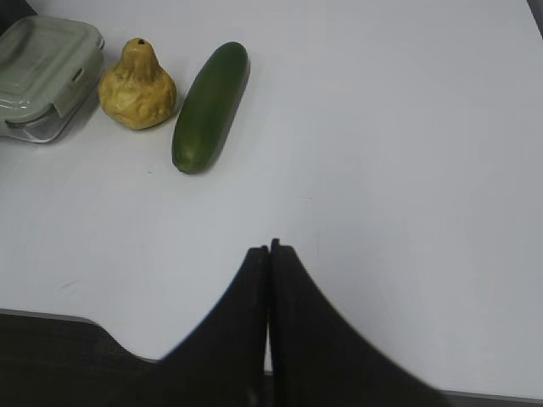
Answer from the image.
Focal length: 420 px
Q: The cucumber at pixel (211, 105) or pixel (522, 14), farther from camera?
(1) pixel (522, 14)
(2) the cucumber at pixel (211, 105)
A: 1
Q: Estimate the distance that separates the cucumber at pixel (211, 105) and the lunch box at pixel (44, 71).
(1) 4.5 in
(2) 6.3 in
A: 2
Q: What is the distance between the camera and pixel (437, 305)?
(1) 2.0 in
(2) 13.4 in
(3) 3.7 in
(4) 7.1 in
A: 2
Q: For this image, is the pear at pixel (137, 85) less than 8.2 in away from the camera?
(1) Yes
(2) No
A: 2
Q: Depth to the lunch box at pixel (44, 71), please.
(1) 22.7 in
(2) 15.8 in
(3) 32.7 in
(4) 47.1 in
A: 2
